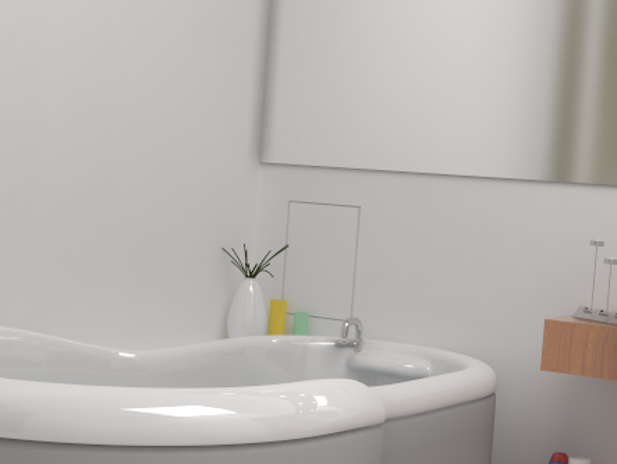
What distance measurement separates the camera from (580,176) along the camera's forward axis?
3.22 meters

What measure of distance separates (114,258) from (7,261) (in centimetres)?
38

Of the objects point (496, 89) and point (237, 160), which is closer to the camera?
point (496, 89)

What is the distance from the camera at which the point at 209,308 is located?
11.6 ft

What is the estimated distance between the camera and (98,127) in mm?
3039

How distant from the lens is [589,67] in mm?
3210

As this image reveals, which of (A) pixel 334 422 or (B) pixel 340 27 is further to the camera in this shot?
(B) pixel 340 27

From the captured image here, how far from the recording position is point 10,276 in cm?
281

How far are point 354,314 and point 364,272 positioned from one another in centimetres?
12

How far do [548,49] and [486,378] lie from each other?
911 millimetres

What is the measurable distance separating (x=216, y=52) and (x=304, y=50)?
0.98ft

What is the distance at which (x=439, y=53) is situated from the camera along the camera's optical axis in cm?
342

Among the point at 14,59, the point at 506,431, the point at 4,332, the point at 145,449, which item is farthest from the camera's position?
the point at 506,431

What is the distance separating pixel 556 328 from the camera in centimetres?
289

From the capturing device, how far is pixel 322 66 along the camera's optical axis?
11.8ft

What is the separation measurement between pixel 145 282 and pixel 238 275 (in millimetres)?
454

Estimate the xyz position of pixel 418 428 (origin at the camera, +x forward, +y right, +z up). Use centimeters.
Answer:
(265, 24, -42)

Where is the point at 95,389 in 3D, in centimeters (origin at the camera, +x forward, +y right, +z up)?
(184, -32, -23)

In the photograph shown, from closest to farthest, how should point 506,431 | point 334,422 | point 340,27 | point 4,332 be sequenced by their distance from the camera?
point 334,422
point 4,332
point 506,431
point 340,27

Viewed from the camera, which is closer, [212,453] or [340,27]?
[212,453]

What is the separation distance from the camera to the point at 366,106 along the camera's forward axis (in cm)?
353

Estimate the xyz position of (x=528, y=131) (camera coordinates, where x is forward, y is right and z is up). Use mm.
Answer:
(3291, 588, 268)

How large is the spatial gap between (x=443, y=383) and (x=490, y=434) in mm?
311
